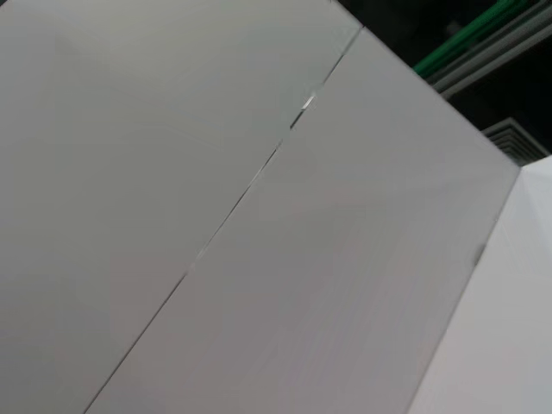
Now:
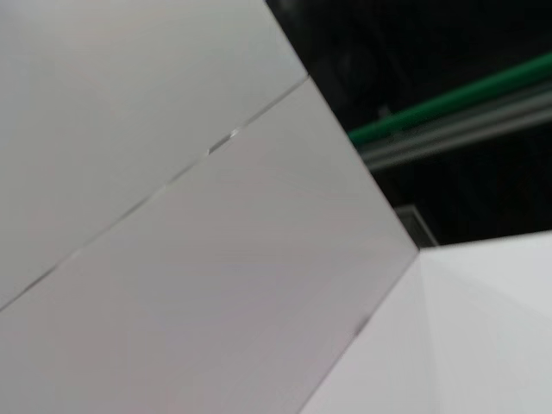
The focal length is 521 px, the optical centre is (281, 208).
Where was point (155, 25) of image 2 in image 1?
[210, 28]
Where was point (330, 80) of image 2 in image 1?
[389, 13]
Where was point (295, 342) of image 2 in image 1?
[413, 284]
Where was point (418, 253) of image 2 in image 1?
[520, 170]
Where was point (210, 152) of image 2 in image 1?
[291, 128]
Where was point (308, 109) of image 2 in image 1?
[370, 59]
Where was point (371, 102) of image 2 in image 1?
[437, 22]
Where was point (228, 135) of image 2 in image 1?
[302, 109]
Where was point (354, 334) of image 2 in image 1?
[471, 263]
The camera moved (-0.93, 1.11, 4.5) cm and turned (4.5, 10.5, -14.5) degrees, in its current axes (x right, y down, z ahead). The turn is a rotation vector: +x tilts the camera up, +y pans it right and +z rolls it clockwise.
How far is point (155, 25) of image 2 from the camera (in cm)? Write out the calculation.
In image 1: (210, 28)
Lens distortion: small
With the camera's turn undone = (210, 28) rotated by (-4.5, -10.5, 14.5) degrees = (157, 43)
Parallax in y = 43 - 25 = 18 px
Pixels from centre = 43 - 208 = -165 px
Depth = (focal length * move down - pixels from centre * move ahead) / parallax = (521 * 1.11 - (-165) * 4.5) / 18 = (578.31 - (-742.5)) / 18 = 1320.81 / 18 = 73.4 cm
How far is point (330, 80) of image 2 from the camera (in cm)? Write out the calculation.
In image 1: (389, 13)
Lens distortion: small
With the camera's turn undone = (389, 13) rotated by (-4.5, -10.5, 14.5) degrees = (329, 82)
Parallax in y = 82 - 80 = 2 px, too small to triangulate
Depth by eye ≈ 308.8 cm
